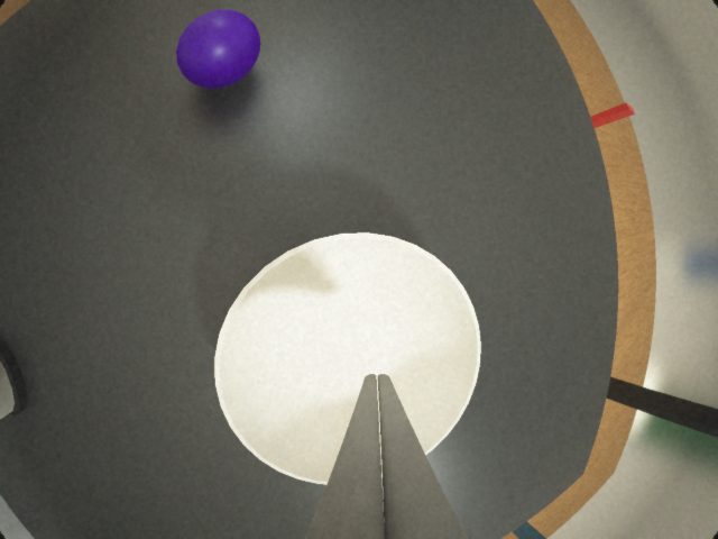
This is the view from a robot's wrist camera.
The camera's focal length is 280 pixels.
1. What's the depth to point x=150, y=268 (millimeters)? Tell me briefly.
Roughly 169 millimeters from the viewpoint.
2. What's the depth to point x=378, y=39 (millimeters)? Tell me briefly.
Roughly 210 millimeters from the viewpoint.
3. What's the depth to the ball at pixel x=218, y=48 (millimeters)? Tell me briefly.
Roughly 124 millimeters from the viewpoint.
